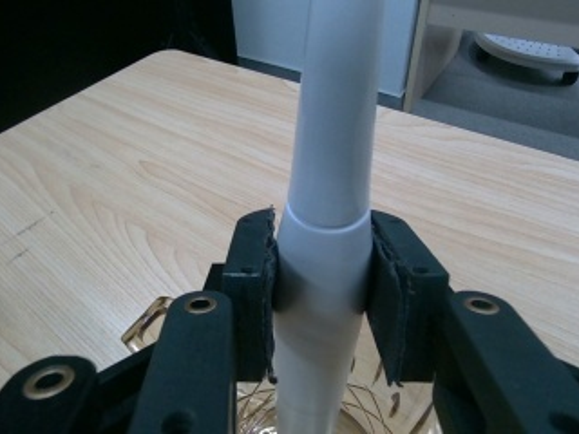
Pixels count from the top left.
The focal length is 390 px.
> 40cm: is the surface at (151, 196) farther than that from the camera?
no
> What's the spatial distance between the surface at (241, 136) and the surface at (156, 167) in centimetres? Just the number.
8.0
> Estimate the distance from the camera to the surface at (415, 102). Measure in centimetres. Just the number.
145.9
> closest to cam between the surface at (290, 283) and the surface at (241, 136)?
surface at (290, 283)
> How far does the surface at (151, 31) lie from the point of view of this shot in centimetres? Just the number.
139.3
